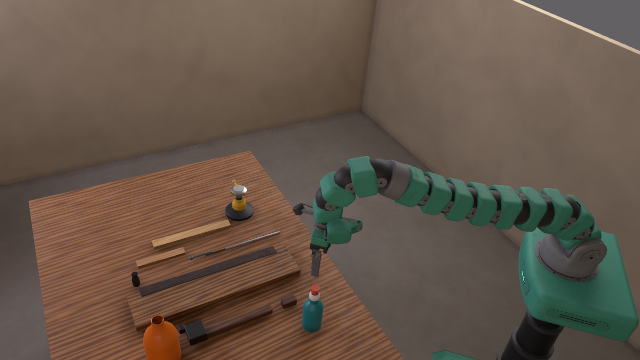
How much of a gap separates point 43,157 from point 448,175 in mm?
2651

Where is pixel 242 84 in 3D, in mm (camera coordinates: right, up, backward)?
(-550, 678, -3574)

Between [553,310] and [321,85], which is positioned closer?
[553,310]

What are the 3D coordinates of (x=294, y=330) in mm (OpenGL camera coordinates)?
(-78, -458, -1533)

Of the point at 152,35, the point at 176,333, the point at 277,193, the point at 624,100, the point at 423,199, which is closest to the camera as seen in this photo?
the point at 423,199

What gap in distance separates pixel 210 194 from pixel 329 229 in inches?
35.36

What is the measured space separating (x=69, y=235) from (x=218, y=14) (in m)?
1.906

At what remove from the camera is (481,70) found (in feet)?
9.786

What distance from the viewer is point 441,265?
2882mm

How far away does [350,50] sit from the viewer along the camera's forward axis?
3.864 m

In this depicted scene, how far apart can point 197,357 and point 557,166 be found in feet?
6.926

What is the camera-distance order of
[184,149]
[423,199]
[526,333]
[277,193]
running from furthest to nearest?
[184,149] → [277,193] → [526,333] → [423,199]

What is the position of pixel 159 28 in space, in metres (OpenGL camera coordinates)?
(-0.979, 0.924, -3.071)

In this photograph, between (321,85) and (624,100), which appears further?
(321,85)

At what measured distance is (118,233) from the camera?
1.806 m

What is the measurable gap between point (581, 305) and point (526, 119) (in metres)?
1.602

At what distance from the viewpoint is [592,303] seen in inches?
54.94

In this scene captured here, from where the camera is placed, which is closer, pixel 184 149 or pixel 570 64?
pixel 570 64

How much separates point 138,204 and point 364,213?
1601mm

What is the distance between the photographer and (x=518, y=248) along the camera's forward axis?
119.84 inches

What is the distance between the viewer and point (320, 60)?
378.2 centimetres

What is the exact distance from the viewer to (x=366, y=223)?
3123 mm

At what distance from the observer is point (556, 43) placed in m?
2.506
